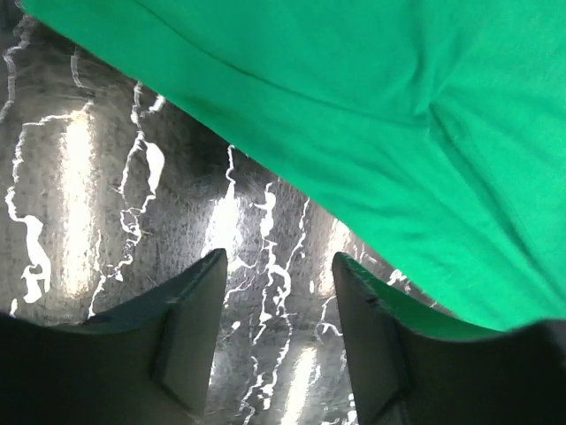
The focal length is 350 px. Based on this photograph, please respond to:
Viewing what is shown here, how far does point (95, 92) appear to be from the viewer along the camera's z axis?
166mm

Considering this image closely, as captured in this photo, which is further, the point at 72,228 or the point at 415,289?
the point at 415,289

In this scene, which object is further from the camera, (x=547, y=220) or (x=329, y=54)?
(x=547, y=220)

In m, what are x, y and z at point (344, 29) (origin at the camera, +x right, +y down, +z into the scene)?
(0.032, -0.100, 0.185)

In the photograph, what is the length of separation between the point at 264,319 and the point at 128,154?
5.54 inches

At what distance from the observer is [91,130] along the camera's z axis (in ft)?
0.562

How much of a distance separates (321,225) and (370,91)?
8.8 centimetres

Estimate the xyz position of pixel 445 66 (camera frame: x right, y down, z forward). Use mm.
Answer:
(98, -90, 207)

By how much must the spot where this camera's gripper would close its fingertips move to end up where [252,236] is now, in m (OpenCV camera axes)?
(-0.018, -0.006, 0.069)

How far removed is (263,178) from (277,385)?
0.170 m

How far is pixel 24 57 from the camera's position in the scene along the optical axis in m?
0.153

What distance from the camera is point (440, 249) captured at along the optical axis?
25.8cm

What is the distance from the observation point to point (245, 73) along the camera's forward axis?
7.02 inches

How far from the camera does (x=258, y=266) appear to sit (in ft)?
0.746

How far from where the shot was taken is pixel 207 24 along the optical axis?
6.53 inches

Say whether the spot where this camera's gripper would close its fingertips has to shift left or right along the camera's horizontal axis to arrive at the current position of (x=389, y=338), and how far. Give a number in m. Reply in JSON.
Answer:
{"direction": "right", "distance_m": 0.023}

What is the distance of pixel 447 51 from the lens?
20.4 cm

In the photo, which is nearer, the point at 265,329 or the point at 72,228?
the point at 72,228

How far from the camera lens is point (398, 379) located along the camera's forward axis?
6.3cm

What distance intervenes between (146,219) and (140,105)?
0.062 meters

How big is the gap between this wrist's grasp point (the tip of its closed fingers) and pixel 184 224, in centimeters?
7.9

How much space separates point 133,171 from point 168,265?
60 millimetres

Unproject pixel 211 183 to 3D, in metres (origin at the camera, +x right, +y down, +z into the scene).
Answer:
(-0.042, -0.018, 0.199)

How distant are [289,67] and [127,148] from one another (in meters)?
0.095

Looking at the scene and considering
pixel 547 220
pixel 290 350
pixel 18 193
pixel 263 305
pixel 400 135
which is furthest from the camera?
pixel 547 220

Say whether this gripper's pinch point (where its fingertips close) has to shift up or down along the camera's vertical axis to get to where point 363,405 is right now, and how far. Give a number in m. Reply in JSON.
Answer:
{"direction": "down", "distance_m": 0.031}

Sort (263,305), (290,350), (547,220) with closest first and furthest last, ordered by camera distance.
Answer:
(263,305) → (290,350) → (547,220)
